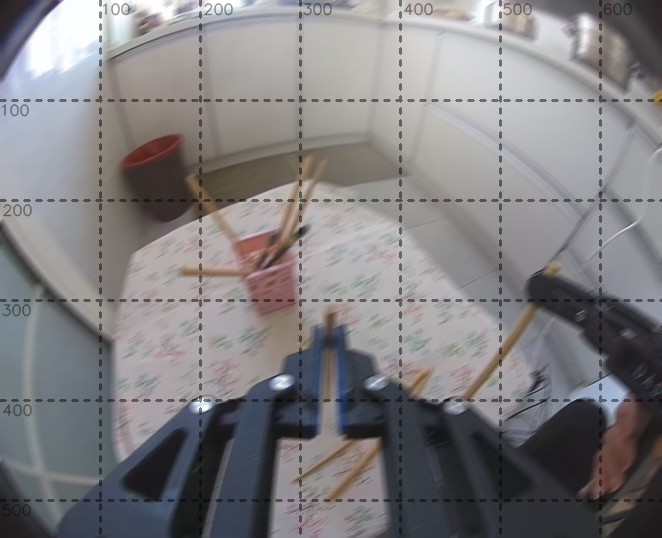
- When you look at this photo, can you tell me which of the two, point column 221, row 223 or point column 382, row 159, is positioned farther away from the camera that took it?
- Point column 382, row 159
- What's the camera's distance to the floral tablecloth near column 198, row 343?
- 34.6 centimetres
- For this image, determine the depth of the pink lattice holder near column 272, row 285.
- 34.5 centimetres
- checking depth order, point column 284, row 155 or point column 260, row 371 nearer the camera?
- Point column 260, row 371
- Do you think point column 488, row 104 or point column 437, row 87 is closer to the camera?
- Point column 488, row 104
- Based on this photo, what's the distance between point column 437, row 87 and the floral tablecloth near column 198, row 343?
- 107.9 centimetres
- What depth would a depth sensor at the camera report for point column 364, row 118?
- 119.1 centimetres
